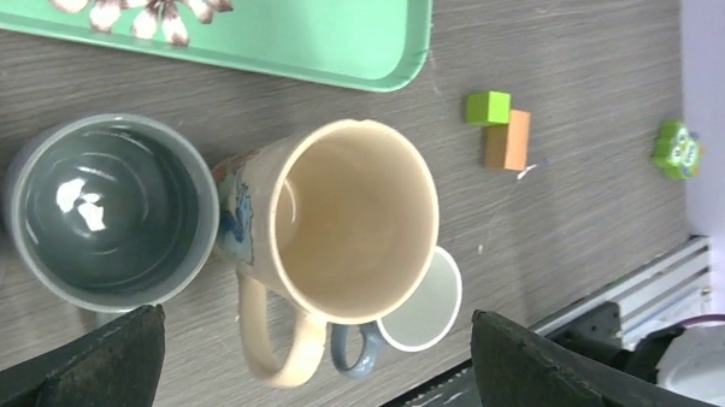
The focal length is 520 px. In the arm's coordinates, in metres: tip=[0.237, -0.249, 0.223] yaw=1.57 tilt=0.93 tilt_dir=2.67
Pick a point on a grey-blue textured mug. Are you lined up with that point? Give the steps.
Grey-blue textured mug: at (419, 322)
Going straight down, the gripper lands at: (183, 274)
Offset right in the image ≈ 0.155 m
Offset up in the image ≈ -0.041 m
Image right, in the arm's axes = (cos(yaw), sin(yaw)) = (cos(1.57), sin(1.57)) = (0.001, 1.000)
Image up, in the arm's axes = (-sin(yaw), cos(yaw)) = (-1.000, 0.001)
Move = offset right * image right + offset up * image up = 0.155 * (0.001, 1.000) + (-0.041) * (-1.000, 0.001) = (0.041, 0.155) m
Target = tip + move = (0.237, -0.249) + (0.041, 0.155) = (0.278, -0.094) m
Length of the move = sqrt(0.041^2 + 0.155^2) = 0.160 m
Lined up (within 0.02 m)? 0.160 >= 0.02, so no
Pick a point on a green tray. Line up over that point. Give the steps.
Green tray: at (326, 23)
Going straight down, the gripper lands at: (183, 274)
Offset right in the image ≈ 0.122 m
Offset up in the image ≈ 0.163 m
Image right, in the arm's axes = (cos(yaw), sin(yaw)) = (cos(1.57), sin(1.57)) = (0.001, 1.000)
Image up, in the arm's axes = (-sin(yaw), cos(yaw)) = (-1.000, 0.001)
Move = offset right * image right + offset up * image up = 0.122 * (0.001, 1.000) + 0.163 * (-1.000, 0.001) = (-0.163, 0.122) m
Target = tip + move = (0.237, -0.249) + (-0.163, 0.122) = (0.074, -0.127) m
Length of the move = sqrt((-0.163)^2 + 0.122^2) = 0.204 m
Lined up to begin with (within 0.02 m)? 0.204 >= 0.02, so no
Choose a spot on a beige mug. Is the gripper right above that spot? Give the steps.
Beige mug: at (326, 237)
Going straight down, the gripper lands at: (183, 274)
Offset right in the image ≈ 0.098 m
Offset up in the image ≈ 0.015 m
Image right, in the arm's axes = (cos(yaw), sin(yaw)) = (cos(1.57), sin(1.57)) = (0.001, 1.000)
Image up, in the arm's axes = (-sin(yaw), cos(yaw)) = (-1.000, 0.001)
Move = offset right * image right + offset up * image up = 0.098 * (0.001, 1.000) + 0.015 * (-1.000, 0.001) = (-0.015, 0.098) m
Target = tip + move = (0.237, -0.249) + (-0.015, 0.098) = (0.222, -0.151) m
Length of the move = sqrt((-0.015)^2 + 0.098^2) = 0.099 m
Lined up (within 0.02 m)? 0.099 >= 0.02, so no
